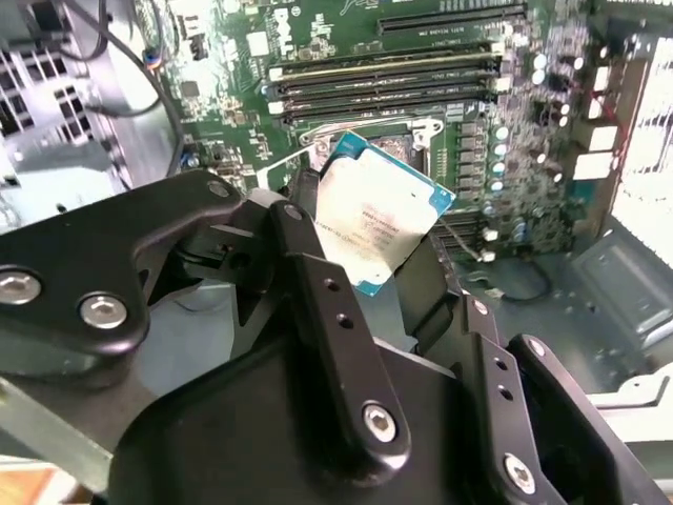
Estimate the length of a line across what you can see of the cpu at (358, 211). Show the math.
Real size ~ 4.4 cm
Opposite edges: (317, 186), (416, 247)
Apparent size = sqrt((416 - 317)**2 + (247 - 186)**2) = 116 px
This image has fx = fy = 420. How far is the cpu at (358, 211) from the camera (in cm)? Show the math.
Depth = focal length * real size / apparent size = 420 * 4.4 / 116 = 15.9 cm
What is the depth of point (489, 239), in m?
0.325
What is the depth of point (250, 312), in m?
0.111
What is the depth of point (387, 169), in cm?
14.2
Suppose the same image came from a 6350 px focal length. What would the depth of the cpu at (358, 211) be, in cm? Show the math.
Depth = focal length * real size / apparent size = 6350 * 4.4 / 116 = 240.9 cm
